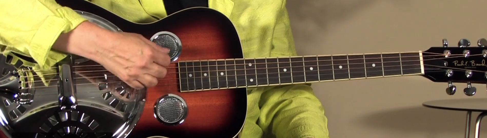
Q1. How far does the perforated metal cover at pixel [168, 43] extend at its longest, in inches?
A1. Around 2.0 inches long.

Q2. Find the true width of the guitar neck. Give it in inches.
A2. Probably around 1.7 inches.

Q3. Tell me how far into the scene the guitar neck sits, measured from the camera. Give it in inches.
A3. Somewhere near 48.2 inches.

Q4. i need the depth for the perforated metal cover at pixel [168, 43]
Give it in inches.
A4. That's 46.0 inches.

